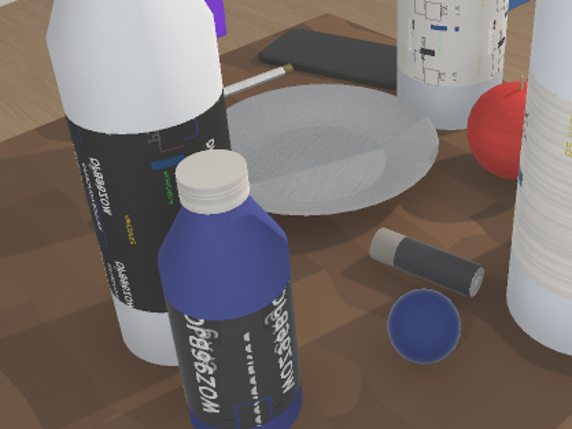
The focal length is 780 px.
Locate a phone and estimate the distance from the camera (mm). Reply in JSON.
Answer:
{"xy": [335, 58], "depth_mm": 726}

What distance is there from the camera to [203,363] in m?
0.370

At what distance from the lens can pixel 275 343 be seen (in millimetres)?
370

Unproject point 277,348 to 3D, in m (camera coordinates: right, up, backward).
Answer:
(-0.003, -0.062, -0.374)

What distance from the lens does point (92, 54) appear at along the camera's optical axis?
33.9 cm

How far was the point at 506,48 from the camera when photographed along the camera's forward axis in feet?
8.672

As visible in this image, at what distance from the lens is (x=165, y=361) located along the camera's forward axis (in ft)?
1.474

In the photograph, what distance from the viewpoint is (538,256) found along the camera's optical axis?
0.408m

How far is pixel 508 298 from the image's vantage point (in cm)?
46.0

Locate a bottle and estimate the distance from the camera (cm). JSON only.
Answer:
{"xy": [125, 45], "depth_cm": 33.7}

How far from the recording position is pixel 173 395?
434 millimetres

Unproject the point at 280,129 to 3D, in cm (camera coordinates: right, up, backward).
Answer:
(-0.4, 6.9, -63.4)

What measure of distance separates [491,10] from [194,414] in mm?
360

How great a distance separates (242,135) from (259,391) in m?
0.282

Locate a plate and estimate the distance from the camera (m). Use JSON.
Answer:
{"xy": [329, 147], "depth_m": 0.610}
